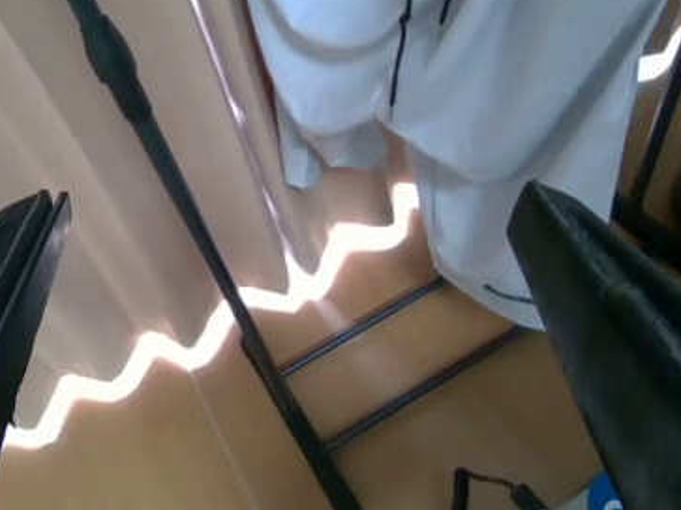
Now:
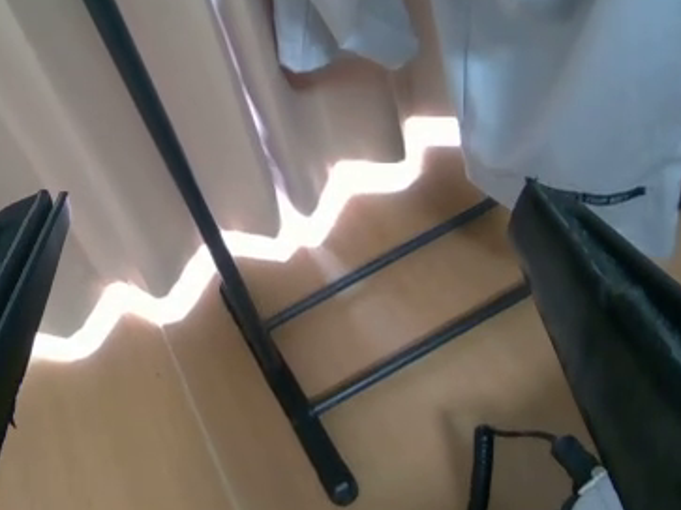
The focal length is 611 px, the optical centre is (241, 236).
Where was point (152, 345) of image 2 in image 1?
[183, 388]
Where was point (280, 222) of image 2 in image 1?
[289, 280]
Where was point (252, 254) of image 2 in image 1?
[265, 305]
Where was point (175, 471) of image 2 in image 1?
[212, 500]
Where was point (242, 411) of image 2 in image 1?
[265, 448]
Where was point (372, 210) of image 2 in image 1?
[366, 266]
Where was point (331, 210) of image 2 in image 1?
[331, 267]
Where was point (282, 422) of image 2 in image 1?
[298, 457]
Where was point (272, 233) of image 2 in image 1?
[283, 290]
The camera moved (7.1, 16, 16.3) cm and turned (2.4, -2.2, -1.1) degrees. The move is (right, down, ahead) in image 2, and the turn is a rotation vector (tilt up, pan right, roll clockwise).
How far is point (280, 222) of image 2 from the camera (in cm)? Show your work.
Match in image 1: (289, 280)
Lens distortion: small
With the camera's turn undone = (289, 280) rotated by (-2.4, 2.2, 1.1) degrees = (312, 307)
Disparity in y = 307 - 222 = 85 px
Pixels from centre = 307 - 236 = 71 px
Depth = (focal length × move down - pixels from centre × move ahead) / disparity = (611 × 16 - 71 × 16.3) / 85 = (9776 - 1157.3) / 85 = 8618.7 / 85 = 101.4 cm
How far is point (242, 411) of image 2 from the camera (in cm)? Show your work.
Match in image 1: (265, 448)
Lens distortion: small
With the camera's turn undone = (265, 448) rotated by (-2.4, 2.2, 1.1) degrees = (285, 478)
Disparity in y = 478 - 411 = 67 px
Pixels from centre = 478 - 236 = 242 px
Depth = (focal length × move down - pixels from centre × move ahead) / disparity = (611 × 16 - 242 × 16.3) / 67 = (9776 - 3944.6) / 67 = 5831.4 / 67 = 87.0 cm
